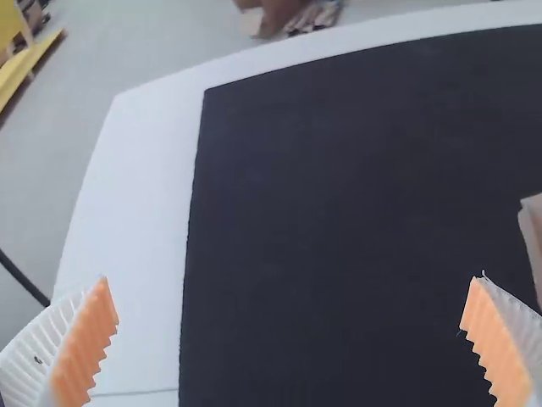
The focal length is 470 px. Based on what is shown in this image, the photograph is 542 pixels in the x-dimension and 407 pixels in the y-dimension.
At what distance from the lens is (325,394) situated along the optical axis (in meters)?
0.456

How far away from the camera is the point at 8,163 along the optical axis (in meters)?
2.805

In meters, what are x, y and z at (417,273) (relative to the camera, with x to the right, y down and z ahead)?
(0.146, 0.072, 0.526)

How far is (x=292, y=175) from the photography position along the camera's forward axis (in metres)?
0.691

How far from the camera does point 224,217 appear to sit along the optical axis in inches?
26.25

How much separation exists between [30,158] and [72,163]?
21.61 inches

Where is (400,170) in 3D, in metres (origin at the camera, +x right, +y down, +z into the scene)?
(0.152, -0.057, 0.642)

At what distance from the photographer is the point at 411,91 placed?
2.501 feet

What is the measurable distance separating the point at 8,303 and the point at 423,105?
2.272m

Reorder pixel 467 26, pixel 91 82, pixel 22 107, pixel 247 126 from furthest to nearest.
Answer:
pixel 22 107 → pixel 91 82 → pixel 467 26 → pixel 247 126

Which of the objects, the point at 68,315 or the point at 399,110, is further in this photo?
the point at 399,110

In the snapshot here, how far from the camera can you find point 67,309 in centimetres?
10.6

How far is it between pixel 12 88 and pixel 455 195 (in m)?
4.391

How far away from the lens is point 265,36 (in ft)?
8.713

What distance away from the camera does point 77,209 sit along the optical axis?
0.796 metres

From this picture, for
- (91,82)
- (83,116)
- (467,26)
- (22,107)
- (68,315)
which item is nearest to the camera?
(68,315)

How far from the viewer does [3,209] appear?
2433 mm

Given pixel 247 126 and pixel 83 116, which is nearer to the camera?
pixel 247 126

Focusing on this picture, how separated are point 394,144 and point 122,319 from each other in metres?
0.468

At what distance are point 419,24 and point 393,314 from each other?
27.88 inches

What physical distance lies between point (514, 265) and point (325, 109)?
1.398 feet

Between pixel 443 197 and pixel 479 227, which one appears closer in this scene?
pixel 479 227

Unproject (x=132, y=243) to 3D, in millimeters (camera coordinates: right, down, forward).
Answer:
(-247, 49, 687)
